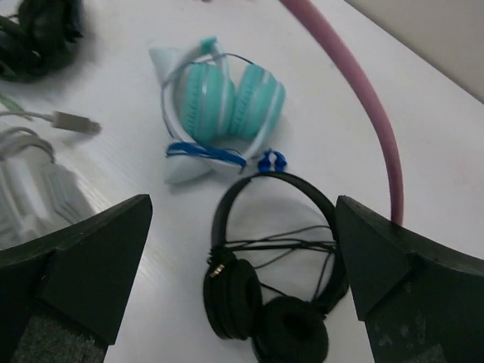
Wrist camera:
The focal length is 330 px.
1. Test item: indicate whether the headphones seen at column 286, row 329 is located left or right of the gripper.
Right.
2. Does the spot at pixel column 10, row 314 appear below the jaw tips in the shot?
Yes.
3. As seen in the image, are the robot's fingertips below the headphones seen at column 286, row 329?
No.
